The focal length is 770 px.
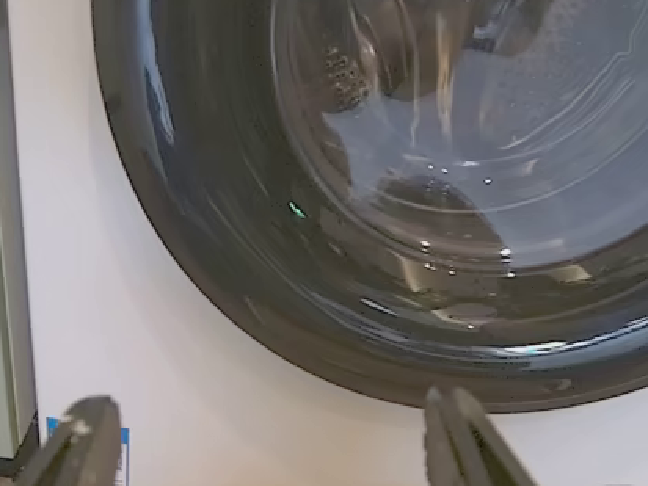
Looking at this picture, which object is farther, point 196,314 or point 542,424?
point 542,424

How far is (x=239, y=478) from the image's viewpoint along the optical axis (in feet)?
2.050

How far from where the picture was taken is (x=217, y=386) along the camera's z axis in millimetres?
574

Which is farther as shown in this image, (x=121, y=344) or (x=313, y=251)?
(x=121, y=344)

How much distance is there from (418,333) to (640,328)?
0.476 feet

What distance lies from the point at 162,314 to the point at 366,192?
16.8 centimetres

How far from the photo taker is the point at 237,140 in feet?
1.531

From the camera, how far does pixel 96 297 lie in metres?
0.533

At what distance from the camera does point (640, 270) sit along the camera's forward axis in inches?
19.89

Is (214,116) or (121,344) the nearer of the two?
(214,116)

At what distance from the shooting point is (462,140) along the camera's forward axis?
1.655ft

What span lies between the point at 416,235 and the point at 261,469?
0.244 meters

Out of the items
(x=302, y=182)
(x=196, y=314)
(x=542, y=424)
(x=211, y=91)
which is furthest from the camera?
(x=542, y=424)

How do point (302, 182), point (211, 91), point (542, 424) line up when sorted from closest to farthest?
point (211, 91) < point (302, 182) < point (542, 424)

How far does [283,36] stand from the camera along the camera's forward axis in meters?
0.457

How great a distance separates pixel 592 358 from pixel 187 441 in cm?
31.2

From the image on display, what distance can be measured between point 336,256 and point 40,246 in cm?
20.0

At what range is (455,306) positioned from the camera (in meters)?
0.514

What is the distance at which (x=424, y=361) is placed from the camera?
519mm

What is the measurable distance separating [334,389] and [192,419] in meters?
0.116

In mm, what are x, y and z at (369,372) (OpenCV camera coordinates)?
(31, 89, 522)

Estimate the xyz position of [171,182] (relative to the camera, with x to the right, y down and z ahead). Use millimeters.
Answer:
(-91, -36, 462)

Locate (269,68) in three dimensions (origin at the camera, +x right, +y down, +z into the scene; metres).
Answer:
(-0.032, -0.101, 0.460)
